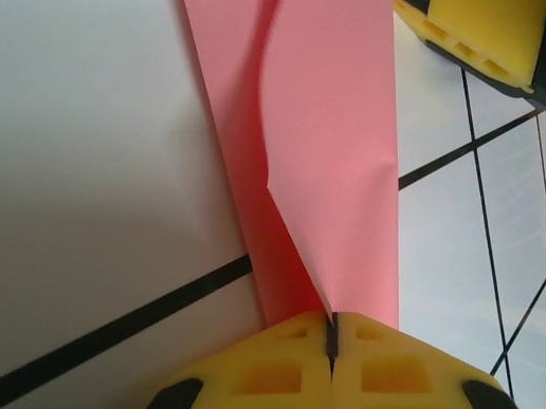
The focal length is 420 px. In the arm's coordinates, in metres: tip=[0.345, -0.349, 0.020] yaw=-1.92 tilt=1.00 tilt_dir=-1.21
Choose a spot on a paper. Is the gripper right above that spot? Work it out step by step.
Paper: at (289, 3)
Spot straight below the gripper: (302, 326)
Gap right in the picture ≈ -0.011 m
Gap up in the picture ≈ 0.075 m
Picture right, in the arm's axes = (cos(yaw), sin(yaw)) = (cos(-1.92), sin(-1.92)) = (-0.342, -0.940)
Picture up, in the arm's axes = (-sin(yaw), cos(yaw)) = (0.940, -0.342)
Move = gap right × picture right + gap up × picture up = -0.011 × (-0.342, -0.940) + 0.075 × (0.940, -0.342) = (0.074, -0.015) m
New position = tip + move = (0.345, -0.349) + (0.074, -0.015) = (0.419, -0.364) m
Length of the move = √(0.074² + (-0.015)²) = 0.076 m
Lined up (within 0.02 m)? 0.076 ≥ 0.02, so no
